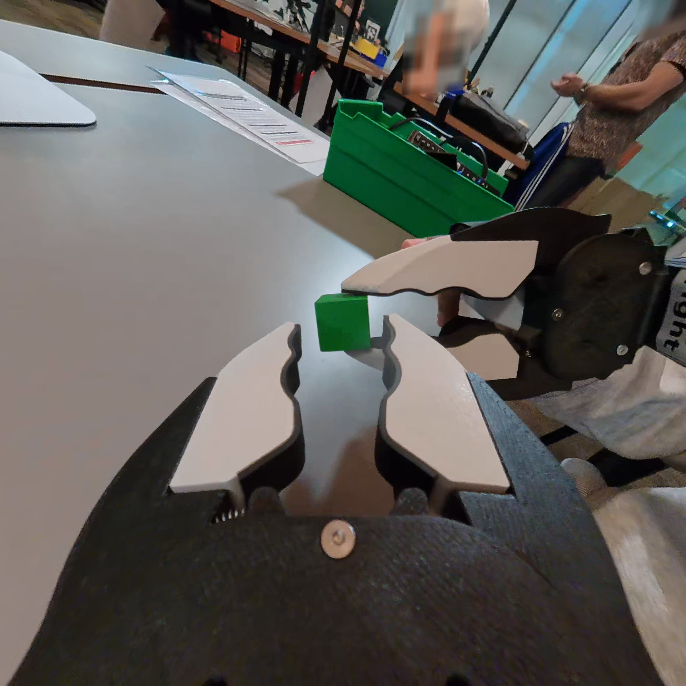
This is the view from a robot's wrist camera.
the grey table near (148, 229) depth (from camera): 24cm
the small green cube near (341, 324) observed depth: 14cm
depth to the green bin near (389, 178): 42cm
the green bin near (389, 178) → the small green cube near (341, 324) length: 37cm
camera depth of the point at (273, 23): 185cm
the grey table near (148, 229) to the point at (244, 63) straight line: 384cm
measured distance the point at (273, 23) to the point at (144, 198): 250cm
